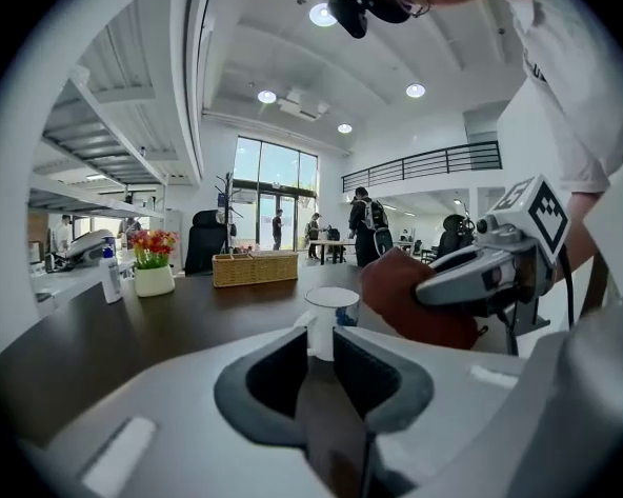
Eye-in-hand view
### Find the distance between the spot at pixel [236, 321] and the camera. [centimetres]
30.0 centimetres.

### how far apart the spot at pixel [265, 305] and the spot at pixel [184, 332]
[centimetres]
19.5 centimetres.

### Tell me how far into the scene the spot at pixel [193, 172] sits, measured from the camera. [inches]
122.0 inches.

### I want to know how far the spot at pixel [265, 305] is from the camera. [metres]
0.387 metres.

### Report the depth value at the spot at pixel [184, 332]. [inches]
9.2 inches.

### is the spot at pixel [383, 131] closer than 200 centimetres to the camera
No.

